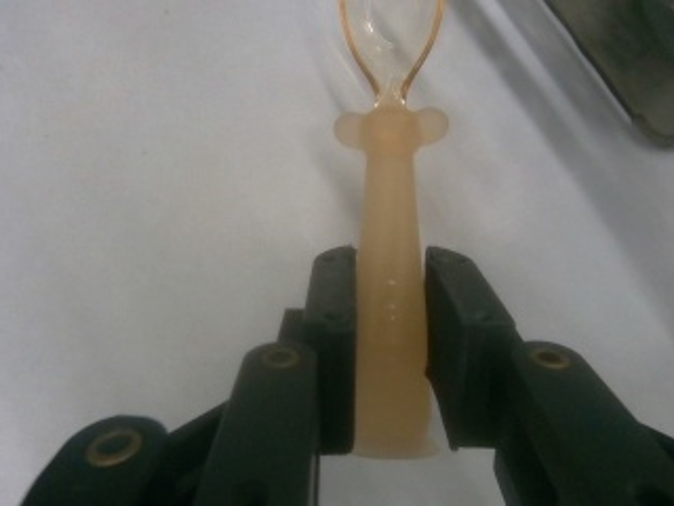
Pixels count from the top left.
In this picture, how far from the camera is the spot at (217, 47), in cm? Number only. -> 14.6
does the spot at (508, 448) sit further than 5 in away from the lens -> no
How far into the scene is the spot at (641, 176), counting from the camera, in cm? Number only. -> 13.0
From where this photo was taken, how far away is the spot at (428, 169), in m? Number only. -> 0.135
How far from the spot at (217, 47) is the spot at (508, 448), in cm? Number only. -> 13.9
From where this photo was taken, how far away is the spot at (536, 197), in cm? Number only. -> 13.1
